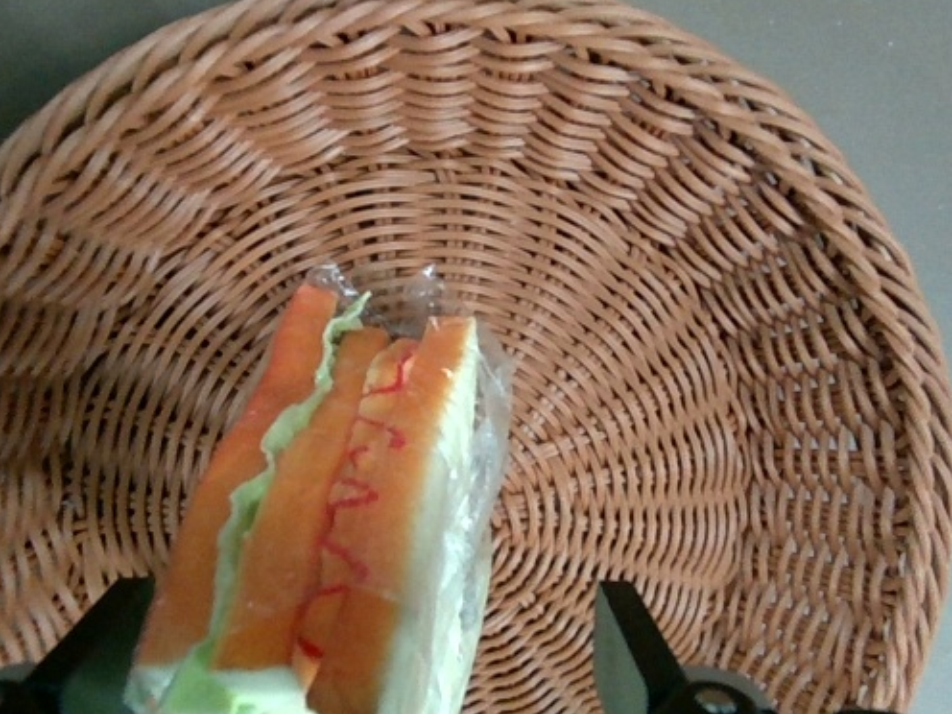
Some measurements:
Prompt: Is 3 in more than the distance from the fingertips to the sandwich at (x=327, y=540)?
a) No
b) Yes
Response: b

